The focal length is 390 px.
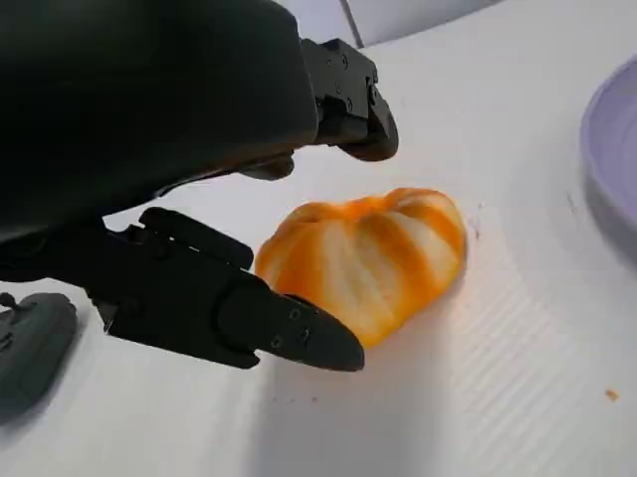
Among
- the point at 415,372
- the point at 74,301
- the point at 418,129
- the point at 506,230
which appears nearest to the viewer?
the point at 415,372

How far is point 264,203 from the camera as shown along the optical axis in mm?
329

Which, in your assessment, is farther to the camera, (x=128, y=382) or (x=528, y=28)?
(x=528, y=28)

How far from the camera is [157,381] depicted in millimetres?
235

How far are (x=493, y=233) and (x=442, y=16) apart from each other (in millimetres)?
331

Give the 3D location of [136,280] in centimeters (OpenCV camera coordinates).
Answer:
(-4.0, 0.9, 8.3)

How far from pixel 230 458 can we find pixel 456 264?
0.139m

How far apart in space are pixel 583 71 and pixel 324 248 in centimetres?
23.8

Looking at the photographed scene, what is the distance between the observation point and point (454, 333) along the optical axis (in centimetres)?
17.7

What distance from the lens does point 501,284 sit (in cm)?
18.4

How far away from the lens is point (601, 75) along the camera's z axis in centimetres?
25.9

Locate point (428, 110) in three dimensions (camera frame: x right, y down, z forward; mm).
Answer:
(85, -106, 319)

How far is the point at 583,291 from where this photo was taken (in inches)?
6.49

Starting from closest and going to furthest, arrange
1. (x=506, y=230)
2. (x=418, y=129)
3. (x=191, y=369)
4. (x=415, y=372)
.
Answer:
(x=415, y=372)
(x=506, y=230)
(x=191, y=369)
(x=418, y=129)

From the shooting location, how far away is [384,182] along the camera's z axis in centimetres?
27.9

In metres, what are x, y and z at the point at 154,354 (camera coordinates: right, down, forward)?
(-0.110, 0.075, 0.254)

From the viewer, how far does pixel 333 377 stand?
0.188m

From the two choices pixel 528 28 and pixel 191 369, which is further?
pixel 528 28

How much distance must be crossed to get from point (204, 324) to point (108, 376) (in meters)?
0.213

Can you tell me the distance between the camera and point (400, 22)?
0.441m

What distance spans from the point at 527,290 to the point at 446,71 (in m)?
0.250

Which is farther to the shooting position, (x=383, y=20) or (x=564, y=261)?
(x=383, y=20)

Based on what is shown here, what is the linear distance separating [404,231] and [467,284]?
0.150 feet
